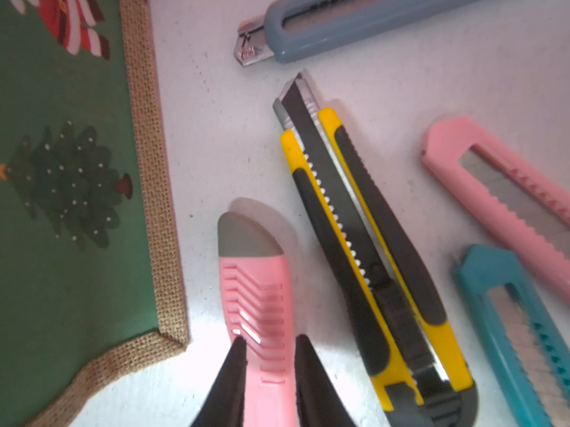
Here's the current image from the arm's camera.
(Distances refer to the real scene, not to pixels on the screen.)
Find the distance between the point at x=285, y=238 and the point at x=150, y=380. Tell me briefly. Just about 0.109 m.
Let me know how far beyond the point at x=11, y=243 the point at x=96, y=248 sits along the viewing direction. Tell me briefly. The point at x=96, y=248 is farther by 0.035 m.
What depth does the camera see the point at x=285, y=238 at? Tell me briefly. About 0.125 m.
